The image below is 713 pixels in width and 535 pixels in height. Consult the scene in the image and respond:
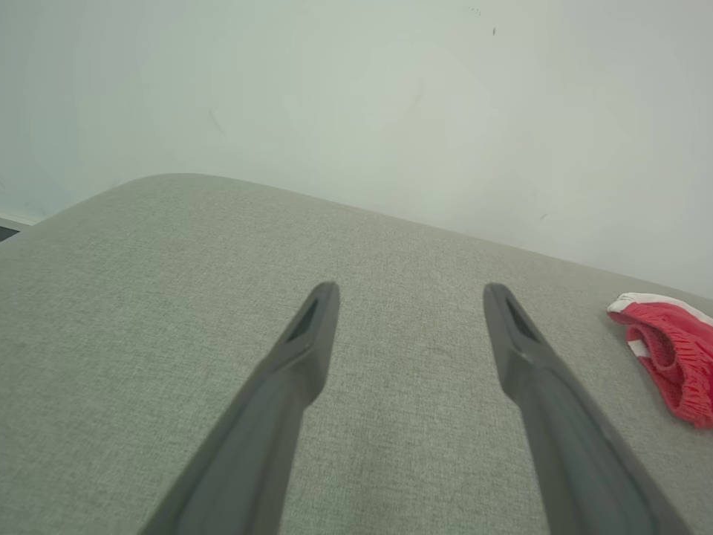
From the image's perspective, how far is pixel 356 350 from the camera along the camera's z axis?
246 mm

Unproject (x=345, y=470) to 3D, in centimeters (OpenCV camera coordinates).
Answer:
(-0.6, 10.5, 18.2)

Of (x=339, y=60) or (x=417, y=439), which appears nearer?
(x=417, y=439)

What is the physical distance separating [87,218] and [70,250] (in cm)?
6.4

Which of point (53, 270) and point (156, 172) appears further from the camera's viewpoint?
point (156, 172)

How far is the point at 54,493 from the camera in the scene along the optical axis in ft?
0.529

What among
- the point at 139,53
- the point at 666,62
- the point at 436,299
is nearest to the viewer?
the point at 436,299

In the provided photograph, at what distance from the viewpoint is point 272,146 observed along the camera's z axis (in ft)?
2.087

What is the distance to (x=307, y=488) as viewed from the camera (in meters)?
0.174

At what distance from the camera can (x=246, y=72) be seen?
1.926 ft

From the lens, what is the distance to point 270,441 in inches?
2.56

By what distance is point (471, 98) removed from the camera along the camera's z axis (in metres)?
0.547

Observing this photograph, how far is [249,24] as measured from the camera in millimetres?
555

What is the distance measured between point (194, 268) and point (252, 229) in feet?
0.270

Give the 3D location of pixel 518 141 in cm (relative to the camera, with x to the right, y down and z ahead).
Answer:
(26.2, -20.6, 56.1)

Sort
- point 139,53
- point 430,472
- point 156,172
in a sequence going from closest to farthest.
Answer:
point 430,472 < point 139,53 < point 156,172

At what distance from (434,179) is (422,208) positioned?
0.056m

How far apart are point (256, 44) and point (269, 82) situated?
0.053 meters

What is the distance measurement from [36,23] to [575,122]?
34.26 inches

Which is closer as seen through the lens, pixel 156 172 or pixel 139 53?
pixel 139 53

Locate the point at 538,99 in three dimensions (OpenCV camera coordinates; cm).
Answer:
(28.1, -26.1, 52.9)

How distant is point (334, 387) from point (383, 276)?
12.8 centimetres

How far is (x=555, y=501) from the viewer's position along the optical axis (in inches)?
2.30
